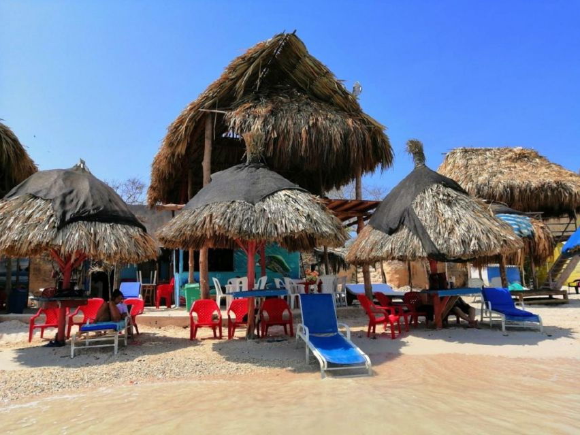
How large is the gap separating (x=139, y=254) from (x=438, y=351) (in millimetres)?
5077

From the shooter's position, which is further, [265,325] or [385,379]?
[265,325]

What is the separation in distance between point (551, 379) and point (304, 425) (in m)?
3.26

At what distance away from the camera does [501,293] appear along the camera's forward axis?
328 inches

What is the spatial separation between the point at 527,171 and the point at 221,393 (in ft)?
55.6

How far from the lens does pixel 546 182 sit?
632 inches

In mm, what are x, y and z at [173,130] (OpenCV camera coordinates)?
(-2997, -2251, 10482)

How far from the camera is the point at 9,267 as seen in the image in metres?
11.4

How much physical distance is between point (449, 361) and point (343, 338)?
1526 mm

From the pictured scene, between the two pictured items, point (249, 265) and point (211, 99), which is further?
point (211, 99)

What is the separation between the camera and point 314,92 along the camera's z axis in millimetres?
11325

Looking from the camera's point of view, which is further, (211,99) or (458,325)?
(211,99)

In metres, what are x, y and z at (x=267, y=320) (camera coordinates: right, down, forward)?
(-0.39, 1.84, 7.23)

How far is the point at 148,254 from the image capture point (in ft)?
22.9

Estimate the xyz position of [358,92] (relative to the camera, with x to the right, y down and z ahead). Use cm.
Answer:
(211, -387, 1253)

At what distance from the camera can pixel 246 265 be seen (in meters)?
12.8

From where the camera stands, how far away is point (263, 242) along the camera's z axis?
666 centimetres

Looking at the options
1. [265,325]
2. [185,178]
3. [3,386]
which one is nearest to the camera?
[3,386]

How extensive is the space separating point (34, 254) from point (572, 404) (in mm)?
7610

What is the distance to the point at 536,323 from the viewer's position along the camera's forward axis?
873cm

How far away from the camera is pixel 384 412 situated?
3.83m

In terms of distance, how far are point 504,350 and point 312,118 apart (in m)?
6.59

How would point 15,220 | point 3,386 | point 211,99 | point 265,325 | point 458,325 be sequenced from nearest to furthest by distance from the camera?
point 3,386
point 15,220
point 265,325
point 458,325
point 211,99
